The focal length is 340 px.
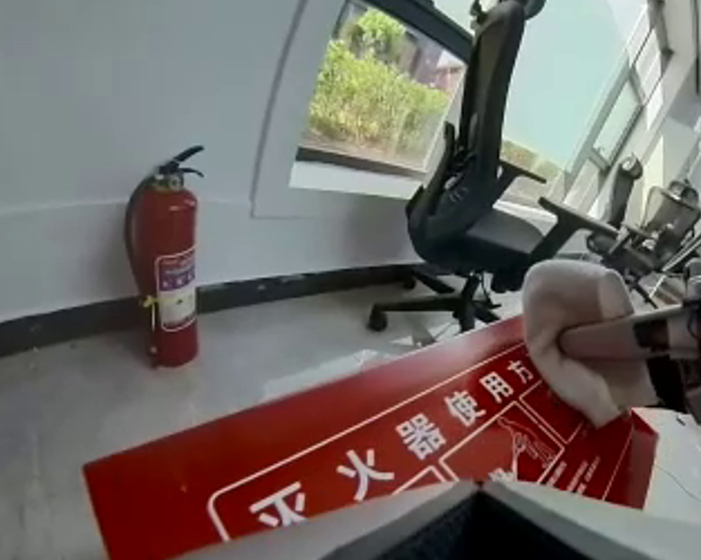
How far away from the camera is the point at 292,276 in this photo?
1.170 meters

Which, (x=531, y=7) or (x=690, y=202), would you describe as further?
(x=690, y=202)

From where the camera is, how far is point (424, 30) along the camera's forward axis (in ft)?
3.961

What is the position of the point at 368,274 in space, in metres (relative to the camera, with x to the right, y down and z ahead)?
(0.069, -0.023, 1.374)

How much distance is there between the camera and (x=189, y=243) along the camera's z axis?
0.747m

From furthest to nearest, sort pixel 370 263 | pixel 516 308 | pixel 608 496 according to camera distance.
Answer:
pixel 516 308, pixel 370 263, pixel 608 496

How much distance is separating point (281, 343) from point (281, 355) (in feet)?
0.147

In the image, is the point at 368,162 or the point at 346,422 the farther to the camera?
the point at 368,162

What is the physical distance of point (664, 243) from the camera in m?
1.946

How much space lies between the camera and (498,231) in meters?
0.950

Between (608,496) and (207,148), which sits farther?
(207,148)

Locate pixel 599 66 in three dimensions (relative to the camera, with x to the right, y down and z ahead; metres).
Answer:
(1.685, -1.698, 1.867)

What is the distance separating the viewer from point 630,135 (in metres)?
2.688

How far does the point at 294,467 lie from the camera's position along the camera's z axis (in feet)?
0.459

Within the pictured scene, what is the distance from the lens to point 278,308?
1.158m

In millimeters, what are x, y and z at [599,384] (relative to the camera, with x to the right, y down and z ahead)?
(184, 79, 201)

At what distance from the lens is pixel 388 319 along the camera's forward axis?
1238 millimetres

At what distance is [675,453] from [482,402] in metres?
1.449

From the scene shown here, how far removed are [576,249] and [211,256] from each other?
302.0 centimetres

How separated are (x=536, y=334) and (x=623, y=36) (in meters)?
3.141

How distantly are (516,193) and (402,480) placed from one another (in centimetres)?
253.3

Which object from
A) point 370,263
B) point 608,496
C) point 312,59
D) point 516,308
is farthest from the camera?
point 516,308

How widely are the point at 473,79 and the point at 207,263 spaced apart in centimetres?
95.6
